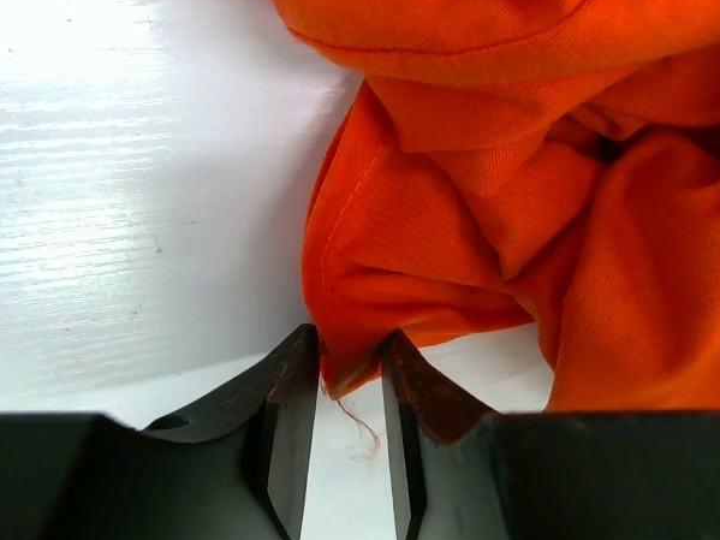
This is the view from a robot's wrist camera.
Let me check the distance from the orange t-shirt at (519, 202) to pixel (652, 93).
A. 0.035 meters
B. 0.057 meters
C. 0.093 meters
A. 0.035 meters
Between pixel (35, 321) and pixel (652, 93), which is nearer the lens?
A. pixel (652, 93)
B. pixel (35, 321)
A. pixel (652, 93)
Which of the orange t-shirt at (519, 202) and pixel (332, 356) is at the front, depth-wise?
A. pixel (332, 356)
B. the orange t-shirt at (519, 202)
B. the orange t-shirt at (519, 202)
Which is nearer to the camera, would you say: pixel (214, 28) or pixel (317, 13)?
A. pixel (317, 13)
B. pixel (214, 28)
A. pixel (317, 13)
